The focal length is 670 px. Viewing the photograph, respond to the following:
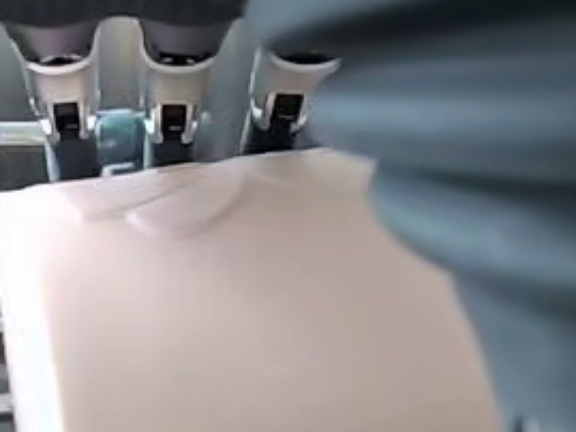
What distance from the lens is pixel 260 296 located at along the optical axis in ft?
0.32

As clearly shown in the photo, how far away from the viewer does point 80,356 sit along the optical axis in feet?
0.28

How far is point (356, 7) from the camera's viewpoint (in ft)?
0.21

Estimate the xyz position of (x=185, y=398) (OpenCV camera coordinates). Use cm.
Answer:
(-1.4, 2.4, 8.7)

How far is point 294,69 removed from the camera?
4.84 inches

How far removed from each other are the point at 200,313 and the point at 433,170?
0.04 meters

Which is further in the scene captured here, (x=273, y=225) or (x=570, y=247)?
(x=273, y=225)

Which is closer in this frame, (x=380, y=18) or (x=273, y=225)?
(x=380, y=18)

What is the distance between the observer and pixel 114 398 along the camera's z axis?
85 millimetres

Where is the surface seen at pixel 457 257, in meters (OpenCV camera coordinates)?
(0.016, 0.004, 0.070)

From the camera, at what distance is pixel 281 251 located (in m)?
0.10

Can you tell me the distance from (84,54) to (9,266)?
5.1cm

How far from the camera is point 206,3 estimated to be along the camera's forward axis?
92 mm

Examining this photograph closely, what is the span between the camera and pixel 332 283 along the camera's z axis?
10.1cm

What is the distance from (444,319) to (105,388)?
0.05 metres

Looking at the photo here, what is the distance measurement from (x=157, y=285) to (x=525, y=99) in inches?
2.17

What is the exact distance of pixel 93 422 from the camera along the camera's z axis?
0.08 metres

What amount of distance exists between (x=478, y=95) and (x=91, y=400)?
0.06 metres

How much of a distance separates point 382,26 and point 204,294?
1.86 inches

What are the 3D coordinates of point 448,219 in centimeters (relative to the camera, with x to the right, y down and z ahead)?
(1.5, 0.0, 6.9)
